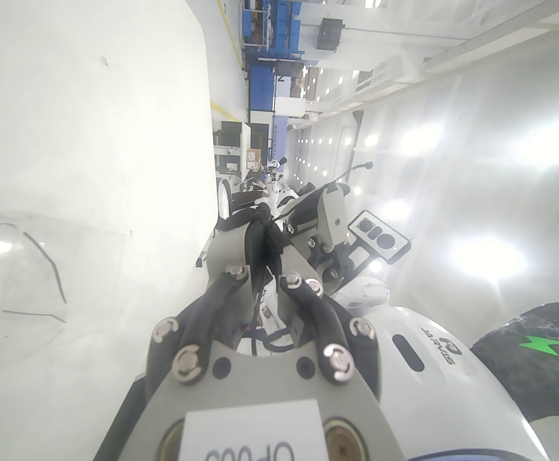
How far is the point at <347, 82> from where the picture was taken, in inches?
roughly 219.1 inches
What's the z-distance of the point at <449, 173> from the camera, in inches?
roughly 131.9 inches
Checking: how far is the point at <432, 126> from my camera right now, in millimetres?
roughly 3674 millimetres
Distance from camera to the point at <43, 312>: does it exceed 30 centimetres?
no
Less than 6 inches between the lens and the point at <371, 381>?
yes
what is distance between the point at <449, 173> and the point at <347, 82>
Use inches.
roughly 157.8 inches
